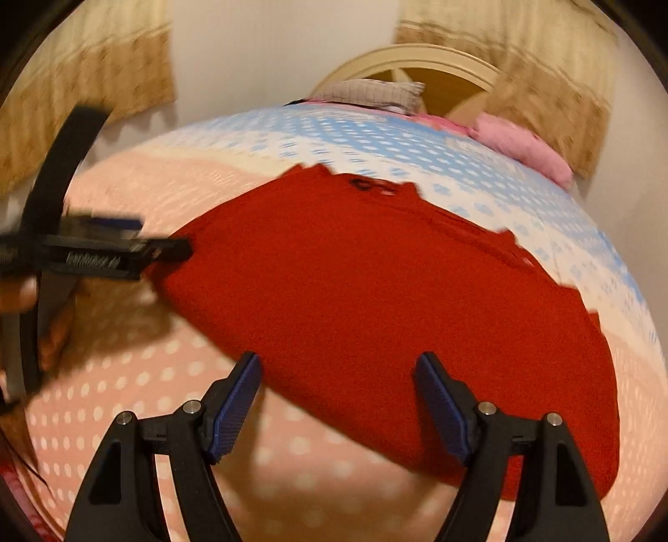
the point at (373, 405) camera distance: 119 mm
distant one of the point at (350, 114), the point at (225, 89): The point at (225, 89)
farther of the point at (147, 158) and the point at (364, 68): The point at (364, 68)
camera range gap the point at (373, 141) over the point at (243, 337): 413 mm
